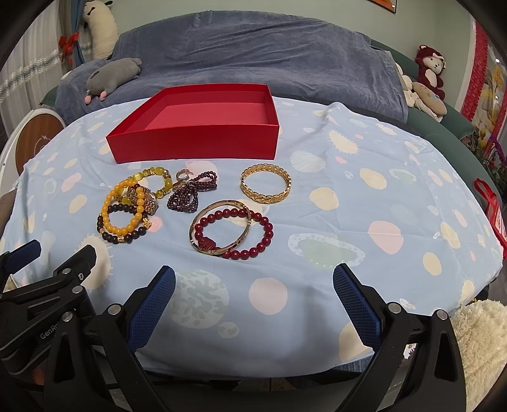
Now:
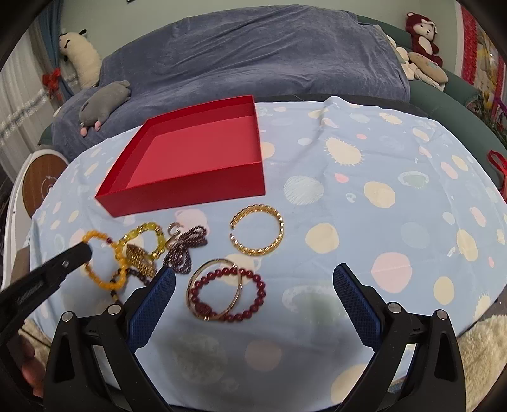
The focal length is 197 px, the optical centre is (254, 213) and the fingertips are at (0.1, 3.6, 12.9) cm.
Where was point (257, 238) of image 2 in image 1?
[265, 189]
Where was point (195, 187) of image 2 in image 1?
[211, 139]
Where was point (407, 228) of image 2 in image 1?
[397, 207]
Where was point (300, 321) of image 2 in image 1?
[306, 263]
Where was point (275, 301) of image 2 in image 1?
[281, 244]
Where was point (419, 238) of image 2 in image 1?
[407, 217]
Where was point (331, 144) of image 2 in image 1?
[333, 135]
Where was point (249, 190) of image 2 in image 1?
[260, 152]
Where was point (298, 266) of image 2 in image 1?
[303, 216]
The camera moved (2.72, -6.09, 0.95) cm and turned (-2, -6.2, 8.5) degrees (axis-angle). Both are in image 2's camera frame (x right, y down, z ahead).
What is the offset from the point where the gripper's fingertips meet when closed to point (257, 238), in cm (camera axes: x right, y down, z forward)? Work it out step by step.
Same point in image 1: (265, 189)
Lens distortion: small
Without the rotation = (265, 189) rotated by (2, 6.2, -8.5) degrees = (282, 179)
Shift in y = 179 - 238 = -59 px
Pixels from centre = 179 - 213 = -34 px
Depth = (focal length * move down - pixels from centre * move ahead) / shift = (197 * (-6.09) - (-34) * 0.95) / (-59) = (-1199.73 - (-32.3)) / (-59) = -1167.43 / (-59) = 19.8 cm
Right of the camera = (x - centre x) * depth / focal length = (257 - 254) * 19.8 / 197 = 0.3 cm
Down from the camera = (y - centre y) * depth / focal length = (238 - 213) * 19.8 / 197 = 2.5 cm
From the fingertips = (right, down, depth) - fingertips = (0.3, 2.5, 19.8) - (0.1, 3.6, 12.9) = (0.2, -1.1, 6.9) cm
Between the fingers? no
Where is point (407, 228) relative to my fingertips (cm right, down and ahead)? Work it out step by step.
Same point in image 1: (397, 207)
Lens distortion: too large to triangulate
Depth: about 17.6 cm
Right of the camera: about 17.6 cm
Down from the camera: about 1.7 cm
From the fingertips = (right, down, depth) - fingertips = (17.6, 1.7, 17.6) - (0.1, 3.6, 12.9) = (17.5, -1.9, 4.7) cm
Between the fingers? no
